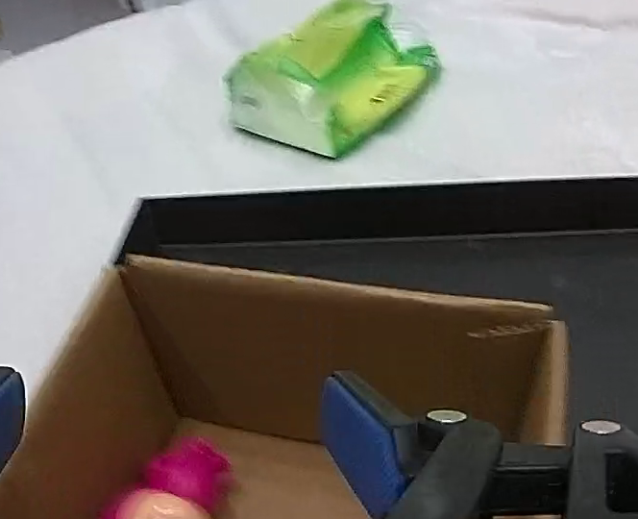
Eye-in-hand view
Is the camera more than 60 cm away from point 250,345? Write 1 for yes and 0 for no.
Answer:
0
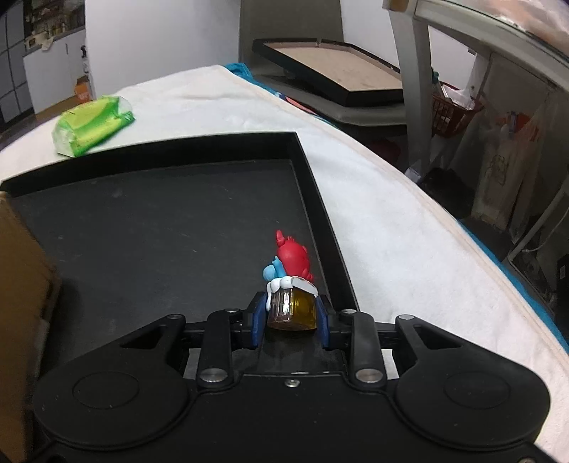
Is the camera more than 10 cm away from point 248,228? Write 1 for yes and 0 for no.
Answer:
1
